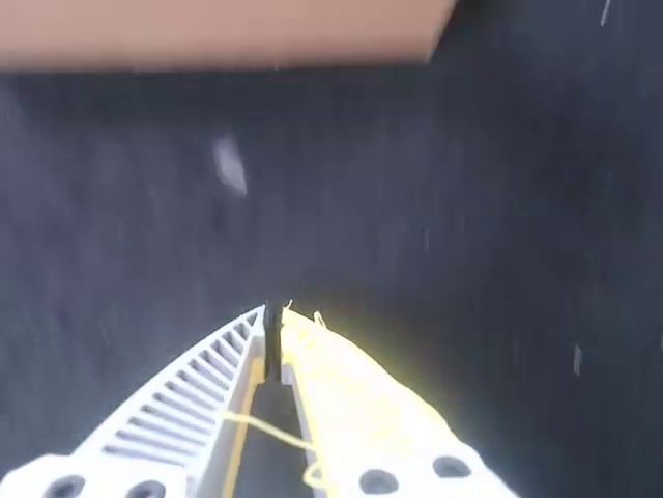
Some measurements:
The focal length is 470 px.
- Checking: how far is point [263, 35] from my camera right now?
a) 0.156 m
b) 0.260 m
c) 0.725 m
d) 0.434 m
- a
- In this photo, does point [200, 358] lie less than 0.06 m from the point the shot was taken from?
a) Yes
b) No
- b
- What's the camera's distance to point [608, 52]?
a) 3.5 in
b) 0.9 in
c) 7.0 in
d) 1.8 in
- c
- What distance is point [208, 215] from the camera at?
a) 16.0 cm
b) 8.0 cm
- a
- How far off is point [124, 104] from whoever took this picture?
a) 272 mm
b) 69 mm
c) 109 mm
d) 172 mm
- d
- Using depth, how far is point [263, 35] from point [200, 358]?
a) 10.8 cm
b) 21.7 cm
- a
